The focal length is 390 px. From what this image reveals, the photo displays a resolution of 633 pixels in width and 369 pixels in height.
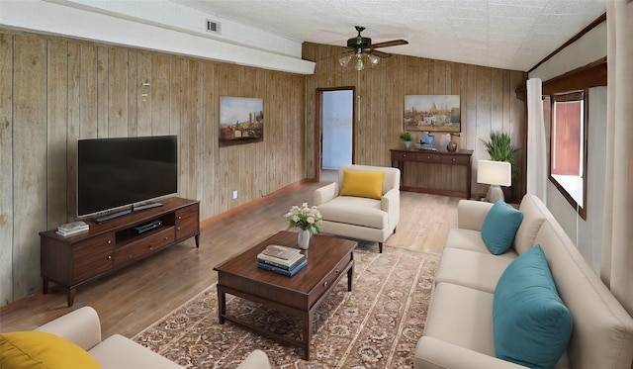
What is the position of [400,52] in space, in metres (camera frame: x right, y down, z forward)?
(1.46, -2.30, 6.79)

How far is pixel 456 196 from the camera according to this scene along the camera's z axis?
7281mm

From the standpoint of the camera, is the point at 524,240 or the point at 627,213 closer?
the point at 627,213

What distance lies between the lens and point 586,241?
9.62 ft

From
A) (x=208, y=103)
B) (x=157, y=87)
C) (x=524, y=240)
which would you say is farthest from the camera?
(x=208, y=103)

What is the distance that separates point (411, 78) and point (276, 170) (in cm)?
314

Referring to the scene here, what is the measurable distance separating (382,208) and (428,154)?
308 cm

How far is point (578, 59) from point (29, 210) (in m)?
4.71

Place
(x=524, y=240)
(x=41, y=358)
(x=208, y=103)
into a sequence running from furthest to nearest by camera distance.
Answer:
(x=208, y=103)
(x=524, y=240)
(x=41, y=358)

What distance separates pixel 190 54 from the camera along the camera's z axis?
467 centimetres

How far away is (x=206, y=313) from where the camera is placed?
3.00m

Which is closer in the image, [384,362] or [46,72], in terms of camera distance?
[384,362]

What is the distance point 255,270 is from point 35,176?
214 centimetres

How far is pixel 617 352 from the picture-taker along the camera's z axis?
53.2 inches

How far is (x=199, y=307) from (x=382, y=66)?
607cm

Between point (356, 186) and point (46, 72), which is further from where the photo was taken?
point (356, 186)

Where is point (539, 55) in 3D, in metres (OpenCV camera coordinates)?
(2.52, -1.45, 4.38)

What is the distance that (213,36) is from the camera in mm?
5035

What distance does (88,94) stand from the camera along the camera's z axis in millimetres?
3697

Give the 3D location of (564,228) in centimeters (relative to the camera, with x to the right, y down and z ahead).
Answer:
(238, 42, 374)

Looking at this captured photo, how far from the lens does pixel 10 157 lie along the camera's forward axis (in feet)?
10.2

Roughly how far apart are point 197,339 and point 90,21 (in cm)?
291

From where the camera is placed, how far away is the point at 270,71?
22.5 feet
